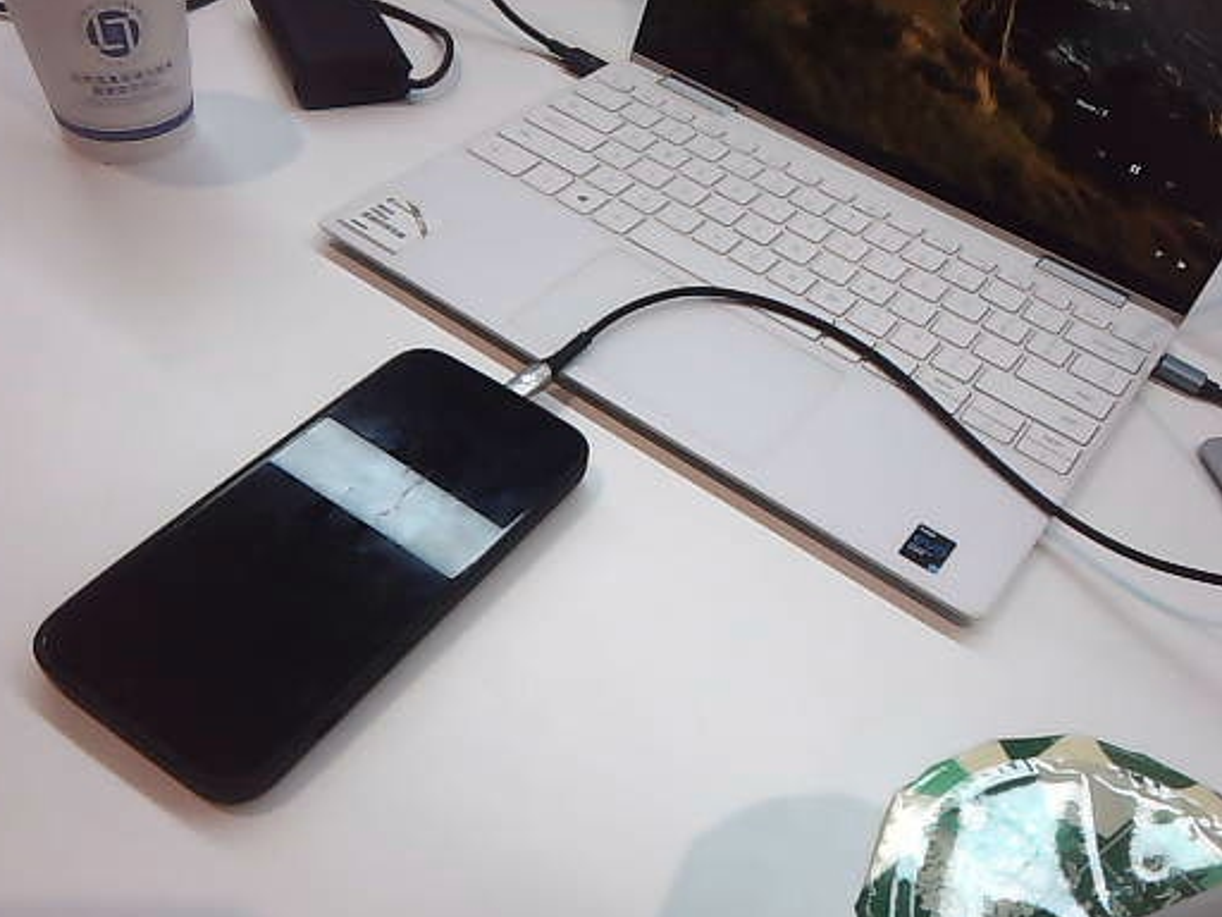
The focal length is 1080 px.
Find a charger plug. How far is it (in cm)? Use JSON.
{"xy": [531, 376], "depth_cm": 38.4}
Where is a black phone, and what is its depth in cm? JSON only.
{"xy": [323, 567], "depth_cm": 32.1}
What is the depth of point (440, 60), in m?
0.534
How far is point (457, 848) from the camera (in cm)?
28.5
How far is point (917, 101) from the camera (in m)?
0.492
